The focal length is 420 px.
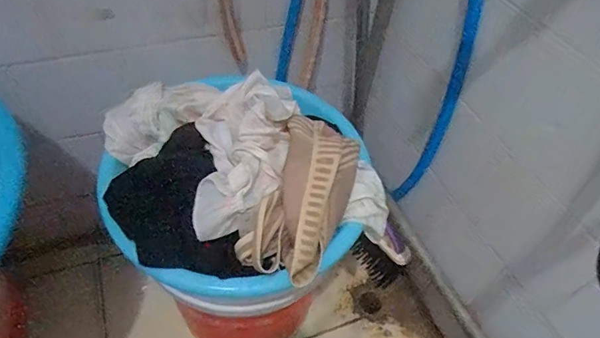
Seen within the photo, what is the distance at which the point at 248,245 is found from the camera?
1.415 feet

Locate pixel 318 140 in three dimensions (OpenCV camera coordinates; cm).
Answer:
(2.0, -3.2, 46.6)

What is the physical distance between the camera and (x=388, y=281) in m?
0.888

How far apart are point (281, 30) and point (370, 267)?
0.522 metres

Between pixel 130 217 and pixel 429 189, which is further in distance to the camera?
pixel 429 189

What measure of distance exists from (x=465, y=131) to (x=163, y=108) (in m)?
0.422

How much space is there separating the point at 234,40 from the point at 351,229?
1.211ft

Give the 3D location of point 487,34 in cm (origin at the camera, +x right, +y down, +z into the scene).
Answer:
(23.7, -17.0, 53.4)

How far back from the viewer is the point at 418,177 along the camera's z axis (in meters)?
0.742

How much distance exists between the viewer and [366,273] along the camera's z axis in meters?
0.902

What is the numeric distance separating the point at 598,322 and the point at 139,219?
54.8 centimetres

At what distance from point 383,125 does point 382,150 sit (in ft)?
0.160

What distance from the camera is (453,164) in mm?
657

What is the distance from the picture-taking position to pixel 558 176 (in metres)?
0.485

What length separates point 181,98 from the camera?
1.676 feet

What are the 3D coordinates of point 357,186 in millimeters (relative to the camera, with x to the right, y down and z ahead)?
(69, 21, 508)

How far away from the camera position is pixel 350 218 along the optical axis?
0.506 meters

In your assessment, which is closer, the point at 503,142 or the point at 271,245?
the point at 271,245

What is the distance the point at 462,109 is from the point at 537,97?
0.134 metres

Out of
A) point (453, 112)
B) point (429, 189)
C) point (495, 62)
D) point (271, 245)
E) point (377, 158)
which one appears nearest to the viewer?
point (271, 245)

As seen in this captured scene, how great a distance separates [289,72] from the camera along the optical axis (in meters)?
0.757

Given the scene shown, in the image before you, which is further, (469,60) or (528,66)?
(469,60)

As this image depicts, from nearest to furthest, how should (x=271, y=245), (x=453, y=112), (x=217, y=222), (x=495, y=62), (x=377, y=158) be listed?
(x=217, y=222), (x=271, y=245), (x=495, y=62), (x=453, y=112), (x=377, y=158)
